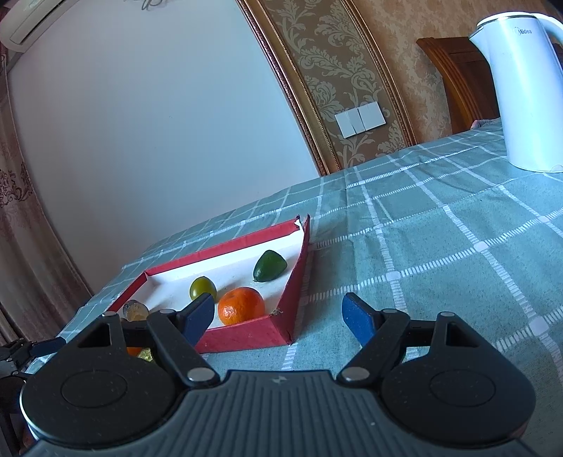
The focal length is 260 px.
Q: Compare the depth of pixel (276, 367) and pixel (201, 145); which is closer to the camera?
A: pixel (276, 367)
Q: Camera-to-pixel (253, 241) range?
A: ~14.9 inches
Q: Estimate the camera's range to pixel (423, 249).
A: ~9.0 inches
